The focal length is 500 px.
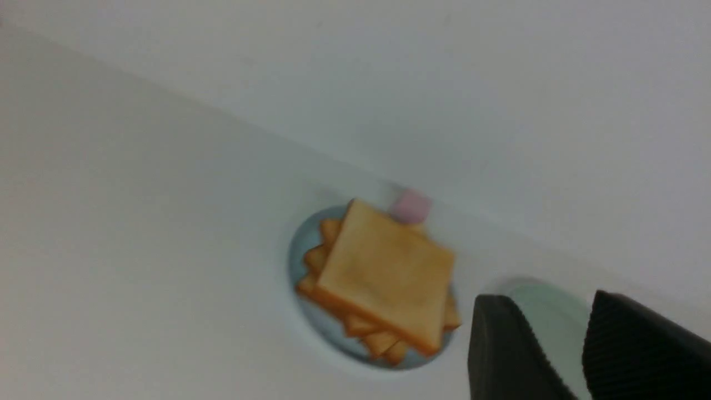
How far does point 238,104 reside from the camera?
57.7 cm

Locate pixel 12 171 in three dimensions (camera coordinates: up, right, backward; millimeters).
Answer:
(31, -309, -449)

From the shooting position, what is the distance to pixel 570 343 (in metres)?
0.636

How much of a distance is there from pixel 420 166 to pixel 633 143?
0.237 meters

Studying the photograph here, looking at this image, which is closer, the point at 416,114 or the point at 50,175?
the point at 50,175

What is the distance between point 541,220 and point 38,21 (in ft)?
2.060

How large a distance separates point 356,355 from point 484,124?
0.940 feet

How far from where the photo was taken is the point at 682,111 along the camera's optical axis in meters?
0.528

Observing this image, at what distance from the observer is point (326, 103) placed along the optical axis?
0.561m

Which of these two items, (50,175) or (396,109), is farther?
(396,109)

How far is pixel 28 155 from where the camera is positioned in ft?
1.530

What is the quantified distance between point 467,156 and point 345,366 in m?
0.283

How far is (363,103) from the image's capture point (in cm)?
55.7

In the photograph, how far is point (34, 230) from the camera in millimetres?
424

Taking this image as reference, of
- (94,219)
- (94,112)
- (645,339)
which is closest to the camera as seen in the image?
(645,339)

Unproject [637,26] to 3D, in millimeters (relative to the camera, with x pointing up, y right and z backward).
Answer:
(168, 261, -471)

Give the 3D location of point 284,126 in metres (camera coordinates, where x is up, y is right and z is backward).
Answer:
(0.094, -0.088, -0.593)

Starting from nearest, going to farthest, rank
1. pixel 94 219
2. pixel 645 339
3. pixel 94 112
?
pixel 645 339 < pixel 94 219 < pixel 94 112

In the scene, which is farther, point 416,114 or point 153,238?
point 416,114

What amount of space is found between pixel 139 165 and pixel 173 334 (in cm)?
19.2

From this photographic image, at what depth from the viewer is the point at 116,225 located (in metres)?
0.461

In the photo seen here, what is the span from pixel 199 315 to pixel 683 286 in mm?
676

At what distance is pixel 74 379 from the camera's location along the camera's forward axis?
1.201 feet
